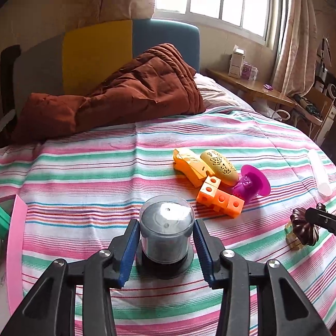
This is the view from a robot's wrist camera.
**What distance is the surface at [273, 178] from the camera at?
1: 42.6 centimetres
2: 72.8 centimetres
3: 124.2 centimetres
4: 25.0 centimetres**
4

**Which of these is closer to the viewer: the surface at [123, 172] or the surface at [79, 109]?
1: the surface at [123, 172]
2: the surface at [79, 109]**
1

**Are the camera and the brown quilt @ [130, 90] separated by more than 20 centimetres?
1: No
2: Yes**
2

